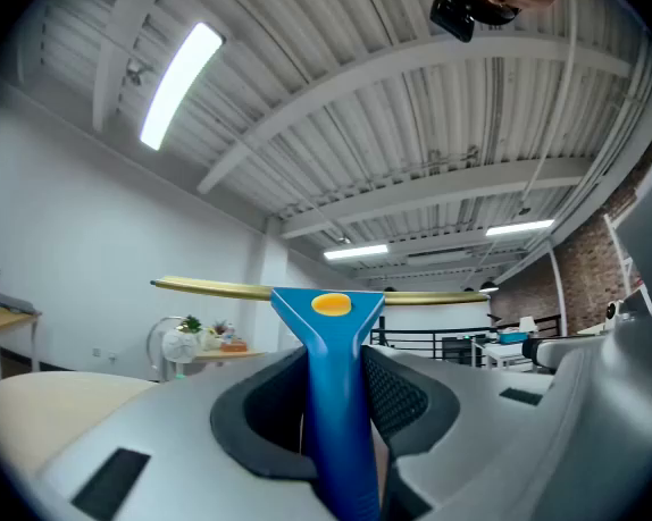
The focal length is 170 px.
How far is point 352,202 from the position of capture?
249.3 centimetres

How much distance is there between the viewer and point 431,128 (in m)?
1.409

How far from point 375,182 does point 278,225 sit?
1.887 meters

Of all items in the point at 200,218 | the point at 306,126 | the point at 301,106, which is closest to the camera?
the point at 301,106

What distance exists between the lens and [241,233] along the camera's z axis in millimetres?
2698

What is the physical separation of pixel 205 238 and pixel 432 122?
3.229 m

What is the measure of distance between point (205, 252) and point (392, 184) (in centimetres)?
286.5

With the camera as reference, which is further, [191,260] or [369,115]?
[191,260]

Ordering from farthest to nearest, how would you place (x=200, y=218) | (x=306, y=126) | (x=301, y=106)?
(x=200, y=218) → (x=306, y=126) → (x=301, y=106)

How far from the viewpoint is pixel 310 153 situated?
1894 mm

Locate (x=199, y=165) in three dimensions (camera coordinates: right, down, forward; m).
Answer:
(-1.884, -1.393, 2.040)

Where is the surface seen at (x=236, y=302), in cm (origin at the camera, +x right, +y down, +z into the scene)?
(-138.9, 65.2, 249.2)

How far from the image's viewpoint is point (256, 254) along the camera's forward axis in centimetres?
288.3

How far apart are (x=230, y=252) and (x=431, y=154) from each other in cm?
314.3

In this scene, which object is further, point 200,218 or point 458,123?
point 200,218

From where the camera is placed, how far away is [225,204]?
8.122 ft

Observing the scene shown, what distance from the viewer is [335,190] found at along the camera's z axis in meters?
2.462

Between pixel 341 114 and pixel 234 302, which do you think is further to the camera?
pixel 234 302

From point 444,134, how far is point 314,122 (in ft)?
4.811

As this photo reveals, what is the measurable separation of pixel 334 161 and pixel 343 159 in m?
0.119

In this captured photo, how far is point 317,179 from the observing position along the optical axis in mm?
2297

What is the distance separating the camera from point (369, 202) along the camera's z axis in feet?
7.675

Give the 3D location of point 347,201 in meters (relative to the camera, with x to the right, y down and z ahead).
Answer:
(0.318, -0.915, 2.551)
